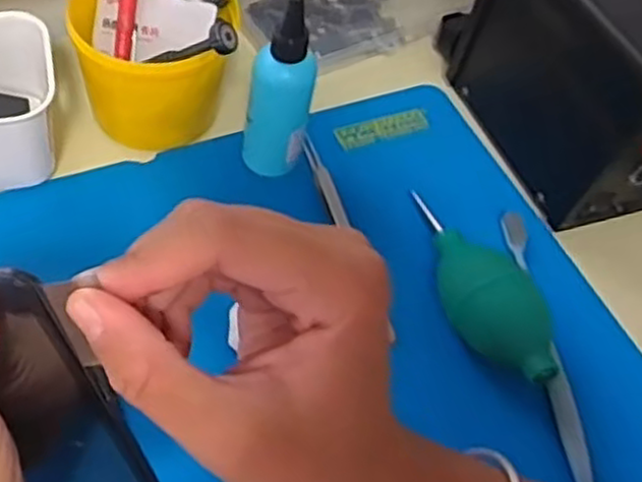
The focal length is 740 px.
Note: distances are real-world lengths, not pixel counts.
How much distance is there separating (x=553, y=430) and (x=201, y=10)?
327 mm

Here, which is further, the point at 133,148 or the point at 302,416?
the point at 133,148

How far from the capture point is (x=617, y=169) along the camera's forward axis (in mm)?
483

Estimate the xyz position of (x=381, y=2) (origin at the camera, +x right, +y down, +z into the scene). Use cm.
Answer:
(4.7, -19.8, 62.3)

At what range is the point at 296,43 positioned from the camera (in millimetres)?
429

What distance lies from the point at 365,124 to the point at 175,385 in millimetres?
371

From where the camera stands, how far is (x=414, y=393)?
44.8cm

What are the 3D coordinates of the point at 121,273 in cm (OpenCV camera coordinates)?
(-6.0, 1.0, 21.5)

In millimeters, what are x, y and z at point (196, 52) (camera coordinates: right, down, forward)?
(-75, -115, 436)

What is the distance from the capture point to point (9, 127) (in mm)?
422

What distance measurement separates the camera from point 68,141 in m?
0.497

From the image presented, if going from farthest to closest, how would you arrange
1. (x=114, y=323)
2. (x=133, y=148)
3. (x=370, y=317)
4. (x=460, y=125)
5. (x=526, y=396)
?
(x=460, y=125) > (x=133, y=148) > (x=526, y=396) > (x=370, y=317) > (x=114, y=323)

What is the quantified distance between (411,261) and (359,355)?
25.3 cm

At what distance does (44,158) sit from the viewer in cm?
44.2

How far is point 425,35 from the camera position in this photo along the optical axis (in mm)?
606

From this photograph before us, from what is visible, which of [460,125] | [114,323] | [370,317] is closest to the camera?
[114,323]

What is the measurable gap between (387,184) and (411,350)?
12.0 centimetres

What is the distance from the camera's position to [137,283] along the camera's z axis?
0.215 metres

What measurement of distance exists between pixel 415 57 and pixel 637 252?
0.210m

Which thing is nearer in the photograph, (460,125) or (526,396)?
(526,396)

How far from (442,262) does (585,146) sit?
0.111 meters

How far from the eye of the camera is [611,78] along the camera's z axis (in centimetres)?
44.9

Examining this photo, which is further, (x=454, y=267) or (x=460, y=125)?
(x=460, y=125)
